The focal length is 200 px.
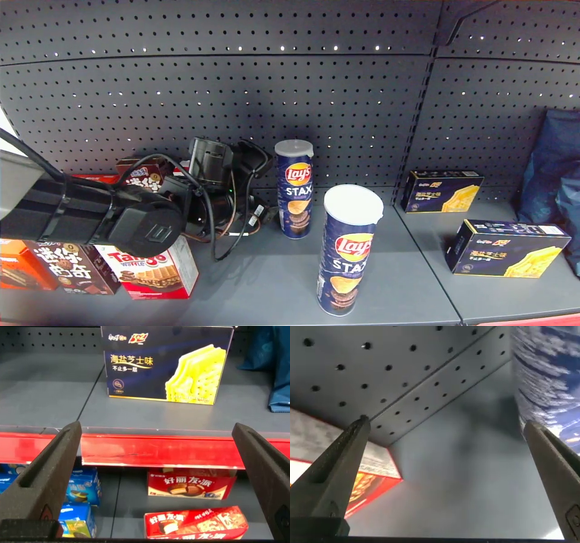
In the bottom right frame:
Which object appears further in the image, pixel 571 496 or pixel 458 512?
pixel 458 512

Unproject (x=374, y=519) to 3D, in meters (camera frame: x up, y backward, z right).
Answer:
(-0.094, -0.214, -0.067)

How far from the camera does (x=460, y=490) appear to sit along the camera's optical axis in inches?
7.63

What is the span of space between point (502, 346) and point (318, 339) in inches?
6.31

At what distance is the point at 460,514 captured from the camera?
186mm

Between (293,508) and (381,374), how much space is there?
11.7cm

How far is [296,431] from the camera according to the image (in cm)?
12.2

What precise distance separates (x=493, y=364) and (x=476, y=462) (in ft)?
0.34

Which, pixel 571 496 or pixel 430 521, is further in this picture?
pixel 430 521

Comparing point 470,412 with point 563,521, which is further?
point 470,412

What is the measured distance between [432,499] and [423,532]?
0.03m

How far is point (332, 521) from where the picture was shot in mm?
63

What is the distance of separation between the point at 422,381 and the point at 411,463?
91 millimetres

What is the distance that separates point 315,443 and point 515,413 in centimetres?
17.8

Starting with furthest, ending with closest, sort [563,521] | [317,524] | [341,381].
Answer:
[341,381] → [563,521] → [317,524]

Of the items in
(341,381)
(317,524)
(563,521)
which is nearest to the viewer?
(317,524)

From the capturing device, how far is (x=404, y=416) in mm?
210

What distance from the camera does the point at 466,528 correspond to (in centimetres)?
18.1

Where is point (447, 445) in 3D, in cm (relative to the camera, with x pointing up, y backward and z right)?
(-1.2, -21.4, 1.3)

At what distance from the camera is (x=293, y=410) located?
0.13 metres

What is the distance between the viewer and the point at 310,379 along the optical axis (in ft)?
0.44

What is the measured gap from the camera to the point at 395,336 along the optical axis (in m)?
0.14

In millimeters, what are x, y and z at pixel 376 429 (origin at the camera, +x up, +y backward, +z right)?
(5, -206, -61)
